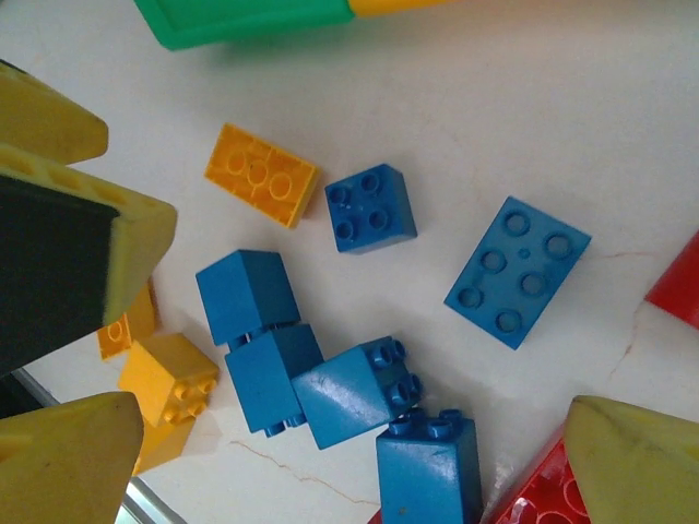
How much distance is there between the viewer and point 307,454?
0.713 feet

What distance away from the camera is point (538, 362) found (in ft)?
0.552

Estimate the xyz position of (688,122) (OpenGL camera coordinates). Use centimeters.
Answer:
(11.9, 4.9, -14.8)

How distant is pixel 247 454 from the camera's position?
0.236m

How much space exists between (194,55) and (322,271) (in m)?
0.166

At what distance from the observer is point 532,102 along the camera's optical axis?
0.173 m

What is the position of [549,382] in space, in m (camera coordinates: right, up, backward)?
(0.079, -0.047, -0.166)

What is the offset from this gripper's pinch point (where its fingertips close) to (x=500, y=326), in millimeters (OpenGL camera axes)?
(55, 10, -64)

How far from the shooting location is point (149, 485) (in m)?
0.273

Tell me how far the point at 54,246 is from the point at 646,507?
0.128m

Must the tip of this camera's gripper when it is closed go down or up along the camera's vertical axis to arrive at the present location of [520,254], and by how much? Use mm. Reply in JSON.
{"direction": "up", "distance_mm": 36}

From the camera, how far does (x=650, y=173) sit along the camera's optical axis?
0.503 ft

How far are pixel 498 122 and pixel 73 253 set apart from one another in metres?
0.161

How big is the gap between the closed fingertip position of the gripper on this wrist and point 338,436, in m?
0.088

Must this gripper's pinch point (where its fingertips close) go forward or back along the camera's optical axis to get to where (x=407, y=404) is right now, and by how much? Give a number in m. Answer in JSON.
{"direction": "forward", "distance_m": 0.081}

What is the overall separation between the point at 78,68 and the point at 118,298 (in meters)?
0.301

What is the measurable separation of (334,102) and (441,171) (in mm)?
69

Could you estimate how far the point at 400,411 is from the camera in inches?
6.63

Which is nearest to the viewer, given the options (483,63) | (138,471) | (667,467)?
(667,467)

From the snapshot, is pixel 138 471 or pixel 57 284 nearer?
pixel 57 284

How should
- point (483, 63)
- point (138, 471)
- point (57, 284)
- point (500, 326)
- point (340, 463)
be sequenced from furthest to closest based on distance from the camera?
point (138, 471), point (340, 463), point (483, 63), point (500, 326), point (57, 284)

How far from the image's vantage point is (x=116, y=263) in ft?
0.370

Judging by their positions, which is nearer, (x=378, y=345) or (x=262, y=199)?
(x=378, y=345)

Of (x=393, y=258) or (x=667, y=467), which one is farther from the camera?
(x=393, y=258)

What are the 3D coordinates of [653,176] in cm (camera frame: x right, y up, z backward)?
(11.0, 3.1, -15.3)

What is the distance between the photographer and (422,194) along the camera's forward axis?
19.4 centimetres
